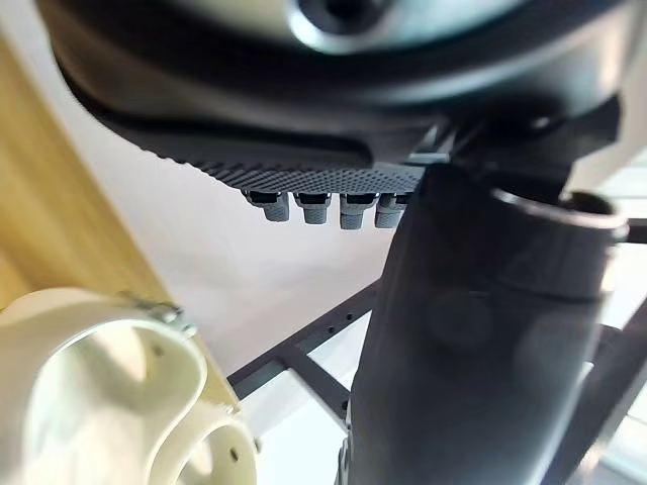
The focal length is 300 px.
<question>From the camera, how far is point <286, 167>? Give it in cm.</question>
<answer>~6.6 centimetres</answer>
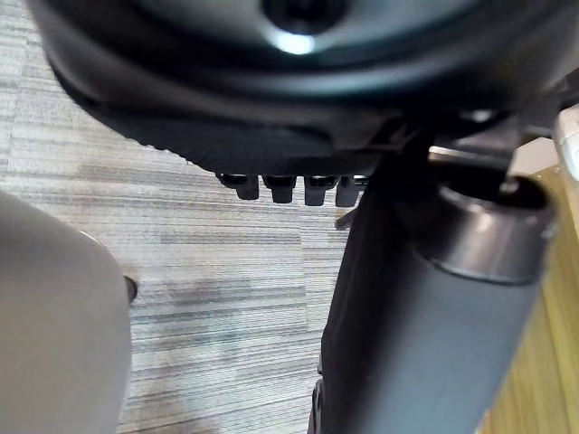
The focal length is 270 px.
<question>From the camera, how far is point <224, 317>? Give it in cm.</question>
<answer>~54.3 centimetres</answer>
